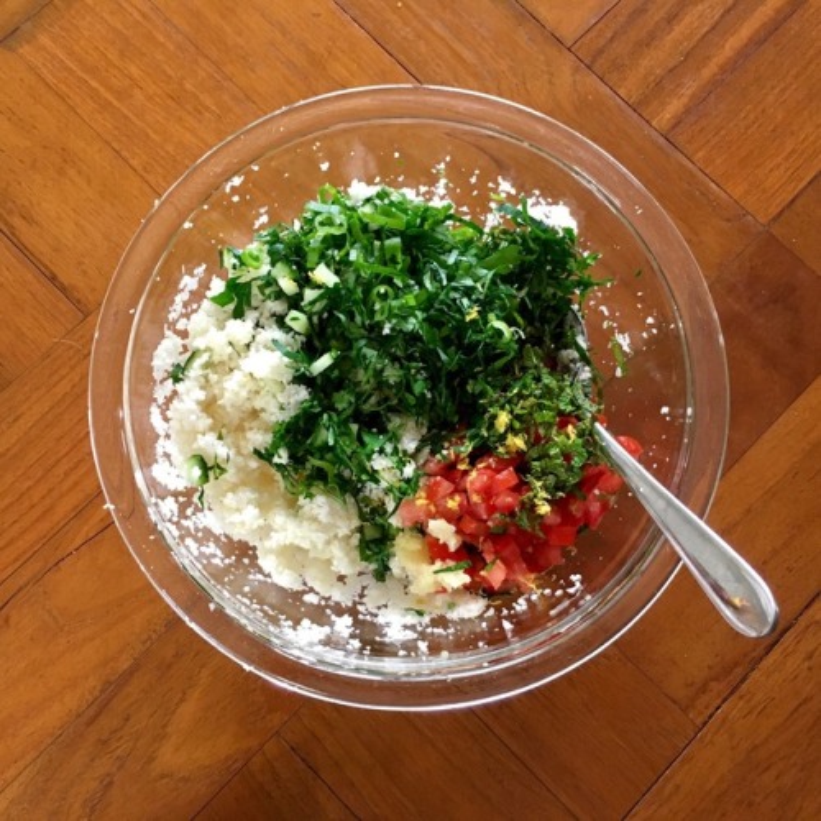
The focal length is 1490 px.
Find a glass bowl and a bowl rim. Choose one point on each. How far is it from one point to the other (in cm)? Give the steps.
Glass bowl: pixel (632, 391), depth ≈ 65.1 cm
Bowl rim: pixel (163, 237), depth ≈ 64.7 cm
Offset in the image plane ≈ 21.5 cm
Depth offset = 65.1 - 64.7 = 0.4 cm
Straight-line distance = √(offset in the image plane² + depth offset²) = √(21.5² + 0.4²) = 21.5 cm
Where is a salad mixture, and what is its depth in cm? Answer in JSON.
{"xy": [394, 398], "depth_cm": 61.0}
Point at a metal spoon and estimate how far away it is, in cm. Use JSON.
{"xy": [700, 549], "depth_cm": 57.2}
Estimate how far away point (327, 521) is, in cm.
61.3
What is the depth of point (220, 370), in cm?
62.0
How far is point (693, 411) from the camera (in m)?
0.643
